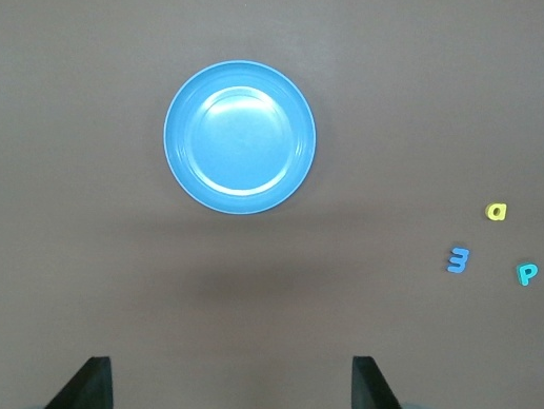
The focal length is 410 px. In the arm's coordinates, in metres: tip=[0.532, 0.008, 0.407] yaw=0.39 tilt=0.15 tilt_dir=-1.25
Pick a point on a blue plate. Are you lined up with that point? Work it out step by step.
Blue plate: at (240, 135)
Where the gripper would land: (254, 187)
Error right in the image: about -0.017 m
Error up in the image: about 0.071 m
Image right, in the arm's axes = (cos(yaw), sin(yaw)) = (cos(0.39), sin(0.39)) = (0.925, 0.380)
Image up, in the arm's axes = (-sin(yaw), cos(yaw)) = (-0.380, 0.925)
Move = error right * image right + error up * image up = -0.017 * (0.925, 0.380) + 0.071 * (-0.380, 0.925) = (-0.043, 0.059) m
Goal = tip + move = (0.532, 0.008) + (-0.043, 0.059) = (0.489, 0.067) m
Distance to move = sqrt((-0.043)^2 + 0.059^2) = 0.073 m
Lined up (within 0.02 m)? 0.073 >= 0.02, so no
